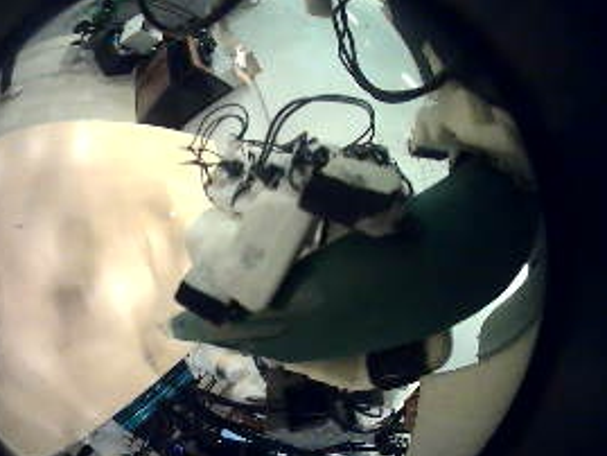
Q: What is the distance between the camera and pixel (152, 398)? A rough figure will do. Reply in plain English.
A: The photo places pixel (152, 398) at a depth of 7 inches.
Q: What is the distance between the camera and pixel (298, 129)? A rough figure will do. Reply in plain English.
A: The photo places pixel (298, 129) at a depth of 42 inches.
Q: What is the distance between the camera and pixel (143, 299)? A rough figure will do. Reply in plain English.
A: The photo places pixel (143, 299) at a depth of 10 inches.
